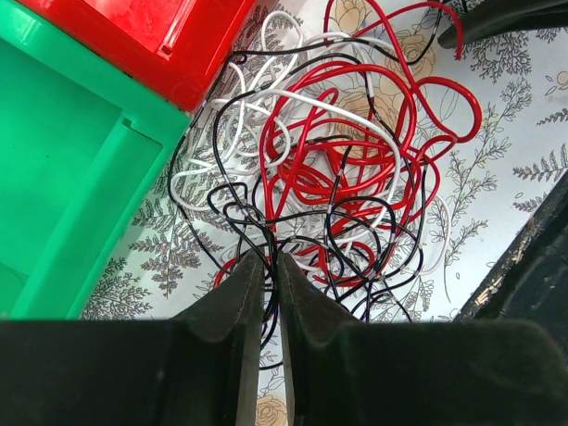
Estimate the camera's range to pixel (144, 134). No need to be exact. roughly 5in
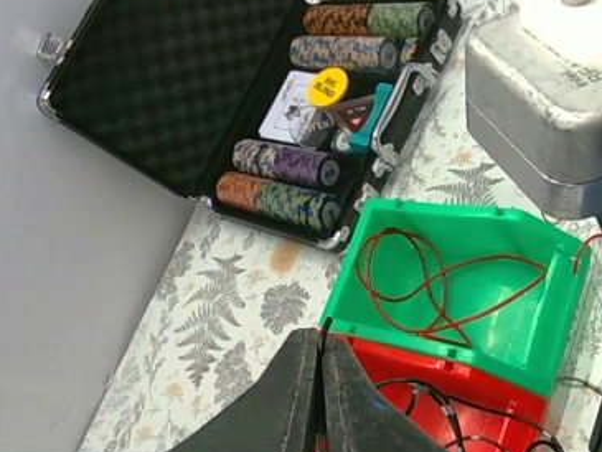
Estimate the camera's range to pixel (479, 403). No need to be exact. roughly 19in
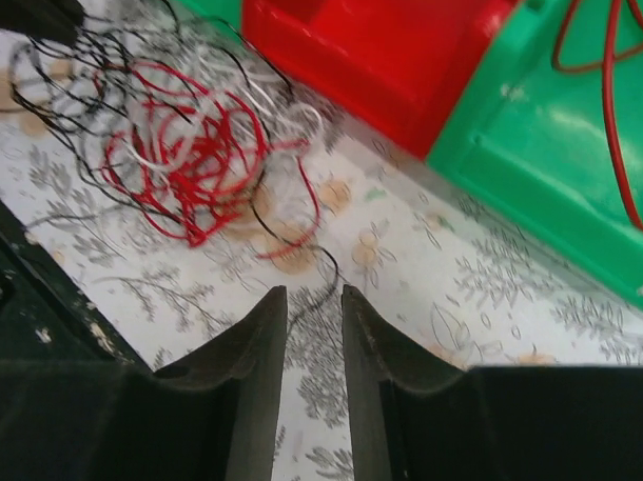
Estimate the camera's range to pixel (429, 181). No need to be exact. roughly 9in
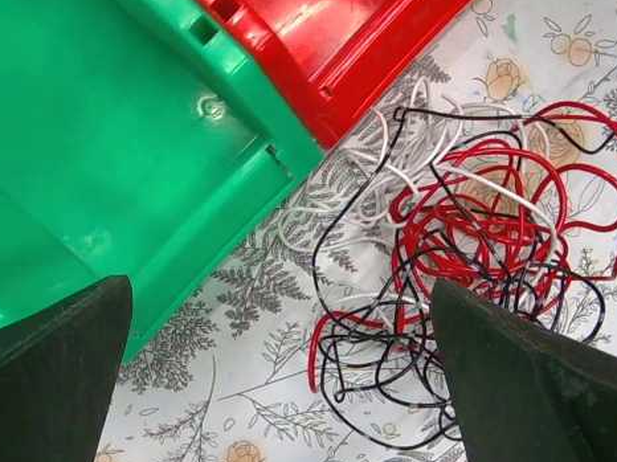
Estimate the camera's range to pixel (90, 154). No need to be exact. roughly 9in
